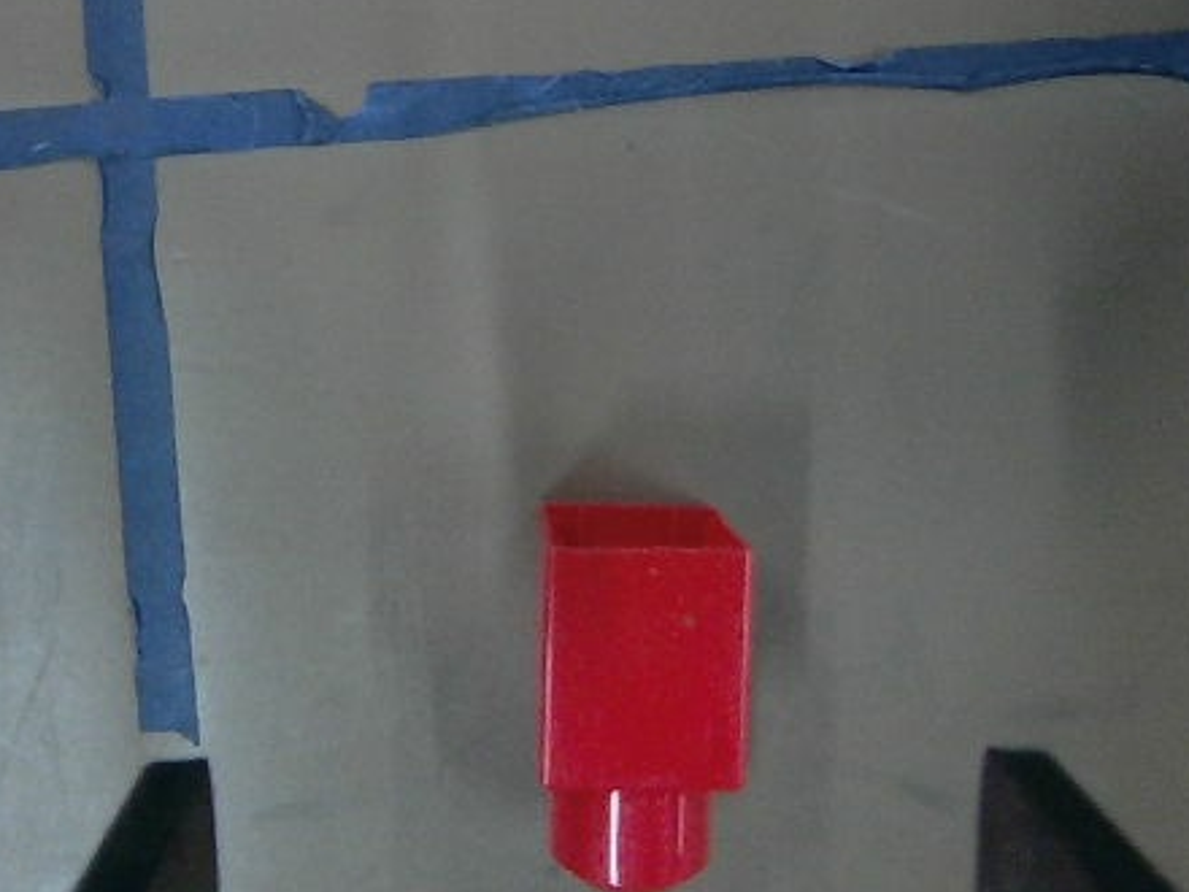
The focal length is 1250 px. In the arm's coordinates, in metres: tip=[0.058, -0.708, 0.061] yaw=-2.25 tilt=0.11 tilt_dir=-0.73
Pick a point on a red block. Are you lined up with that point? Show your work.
Red block: pixel (644, 628)
Going straight down, the gripper lands at: (579, 729)
Error right in the image: about 0.010 m
Error up in the image: about 0.015 m
Image right, in the arm's axes = (cos(yaw), sin(yaw)) = (cos(-2.25), sin(-2.25)) = (-0.628, -0.778)
Image up, in the arm's axes = (-sin(yaw), cos(yaw)) = (0.778, -0.628)
Move = error right * image right + error up * image up = 0.010 * (-0.628, -0.778) + 0.015 * (0.778, -0.628) = (0.005, -0.017) m
Goal = tip + move = (0.058, -0.708) + (0.005, -0.017) = (0.063, -0.725) m
Length of the move = sqrt(0.005^2 + (-0.017)^2) = 0.018 m
Lined up (within 0.02 m)? 0.018 < 0.02, so yes
